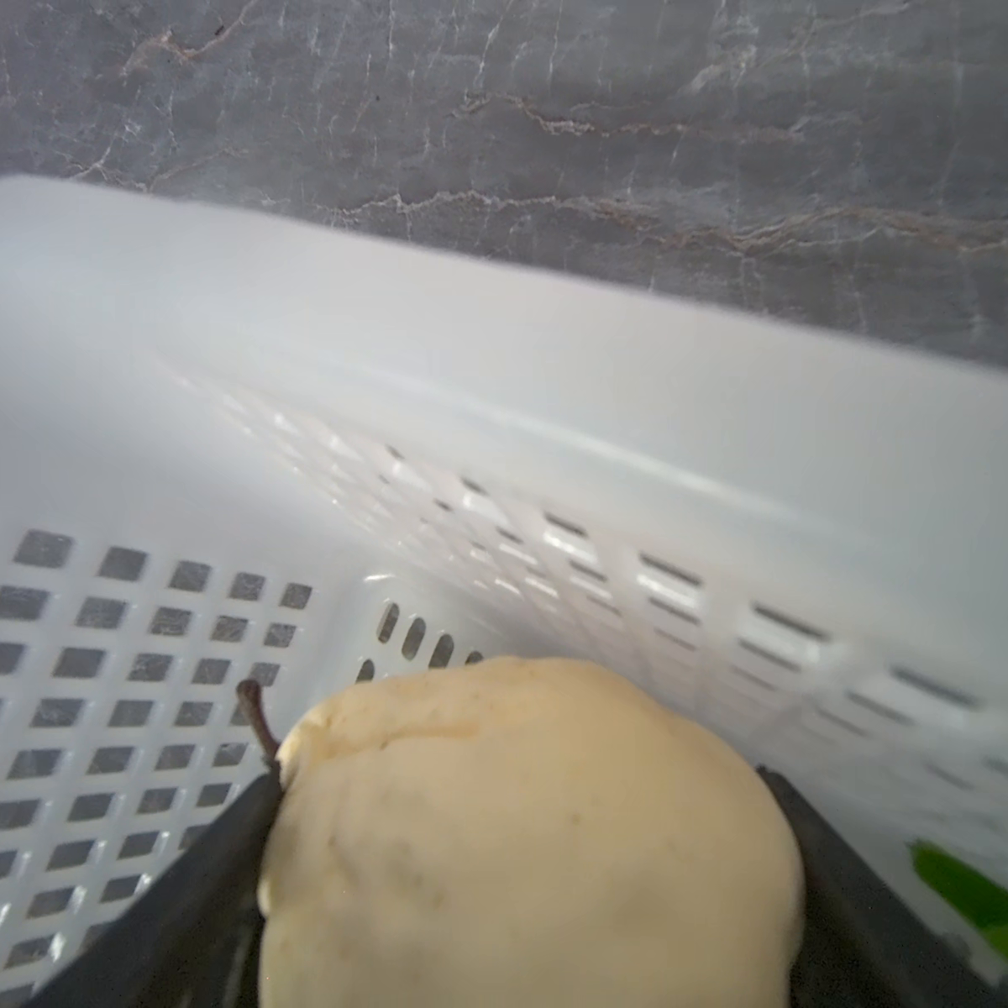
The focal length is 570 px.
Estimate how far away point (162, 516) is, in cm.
11.7
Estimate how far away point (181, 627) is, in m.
0.130
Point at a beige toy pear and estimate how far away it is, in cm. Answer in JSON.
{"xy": [520, 829], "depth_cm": 7.1}
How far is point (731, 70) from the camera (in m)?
0.157
